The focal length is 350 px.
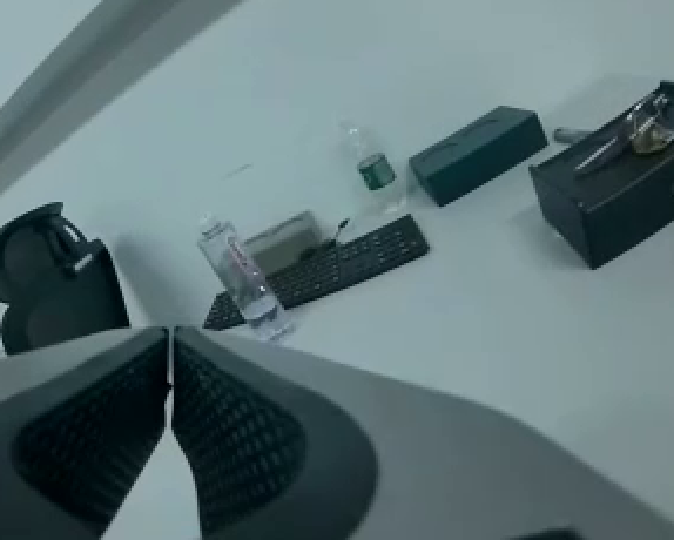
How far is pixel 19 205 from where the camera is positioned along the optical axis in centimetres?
86.3

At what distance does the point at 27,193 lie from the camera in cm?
84.3

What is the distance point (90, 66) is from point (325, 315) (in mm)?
836

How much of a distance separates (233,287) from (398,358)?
0.793 feet

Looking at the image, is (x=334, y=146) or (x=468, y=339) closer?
(x=468, y=339)

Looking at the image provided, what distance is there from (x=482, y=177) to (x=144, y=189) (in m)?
0.795

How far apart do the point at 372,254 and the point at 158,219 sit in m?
0.590

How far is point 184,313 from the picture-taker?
1032 mm

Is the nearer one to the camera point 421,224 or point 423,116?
point 421,224

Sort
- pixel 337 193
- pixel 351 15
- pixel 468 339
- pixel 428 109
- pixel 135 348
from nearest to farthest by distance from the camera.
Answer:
pixel 135 348 < pixel 468 339 < pixel 351 15 < pixel 428 109 < pixel 337 193

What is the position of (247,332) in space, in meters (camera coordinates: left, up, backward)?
(0.149, -0.113, -0.635)

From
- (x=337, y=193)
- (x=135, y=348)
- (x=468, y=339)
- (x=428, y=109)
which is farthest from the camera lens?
(x=337, y=193)

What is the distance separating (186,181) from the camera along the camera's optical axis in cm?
82.9

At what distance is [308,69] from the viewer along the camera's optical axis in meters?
0.705

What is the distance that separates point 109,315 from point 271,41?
835 mm

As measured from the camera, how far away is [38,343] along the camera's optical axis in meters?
0.516

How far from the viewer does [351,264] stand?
2.168ft

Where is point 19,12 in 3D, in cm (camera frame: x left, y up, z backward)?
(70.5, 58.3, -44.6)

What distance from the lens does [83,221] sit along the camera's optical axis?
2.915 feet

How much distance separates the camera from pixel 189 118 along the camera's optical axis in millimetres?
747

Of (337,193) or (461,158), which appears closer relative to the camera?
(461,158)

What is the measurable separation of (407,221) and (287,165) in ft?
1.023

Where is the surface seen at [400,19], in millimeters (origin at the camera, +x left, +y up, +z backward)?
(-172, 497, -662)
